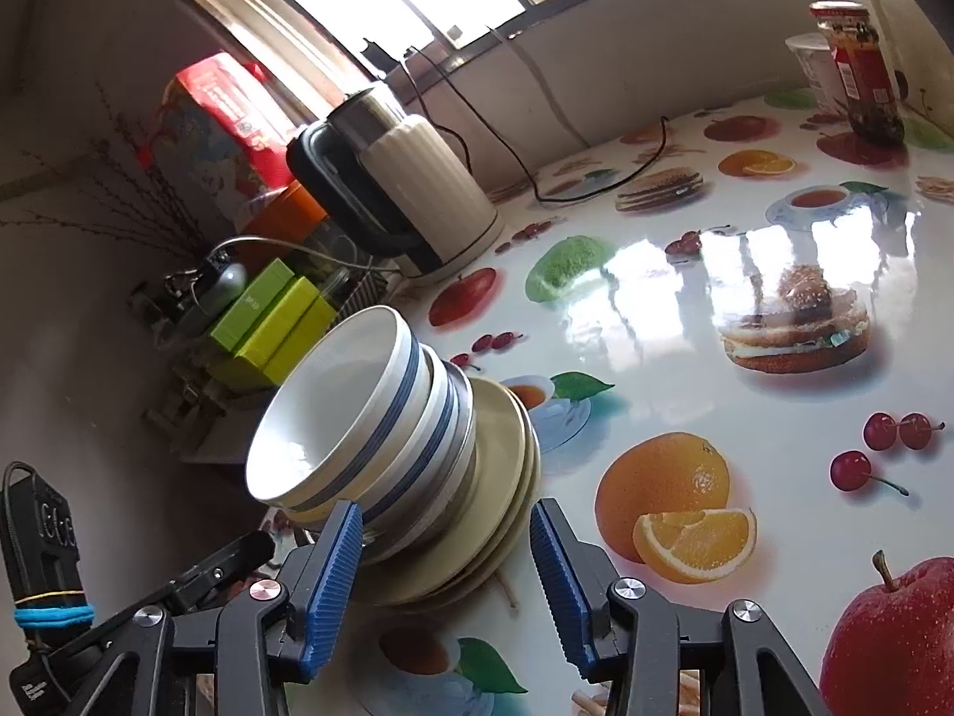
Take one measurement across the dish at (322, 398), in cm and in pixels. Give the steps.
Actual span ≈ 9.3 cm
Opposite edges: (275, 505), (408, 327)
Apparent span = √((408 - 275)² + (505 - 327)²) = 222 px
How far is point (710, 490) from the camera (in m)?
0.15
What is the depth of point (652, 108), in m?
0.41
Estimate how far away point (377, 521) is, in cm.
16.6
